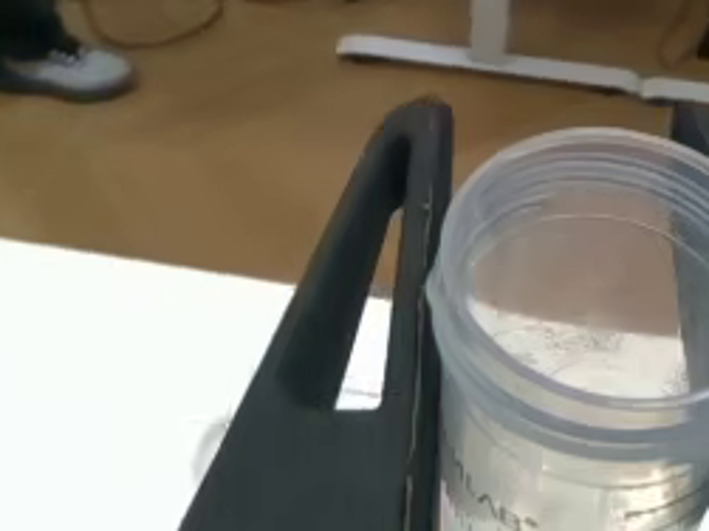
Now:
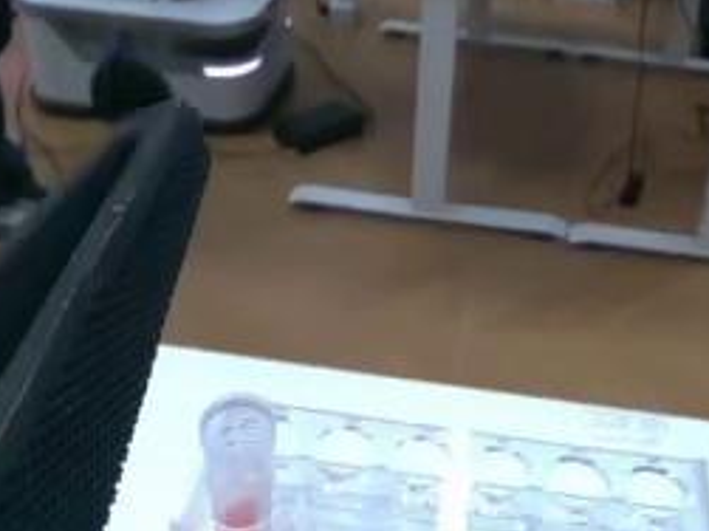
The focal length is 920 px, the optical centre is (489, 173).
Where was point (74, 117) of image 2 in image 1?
out of view
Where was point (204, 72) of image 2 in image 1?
out of view
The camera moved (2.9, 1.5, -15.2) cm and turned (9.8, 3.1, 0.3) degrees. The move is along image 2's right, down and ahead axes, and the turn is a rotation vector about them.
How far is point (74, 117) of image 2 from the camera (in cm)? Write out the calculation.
Same point in image 1: out of view, so can't triangulate
Depth: about 221.4 cm
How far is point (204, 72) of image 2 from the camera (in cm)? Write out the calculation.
Same point in image 1: out of view, so can't triangulate
Depth: about 210.9 cm
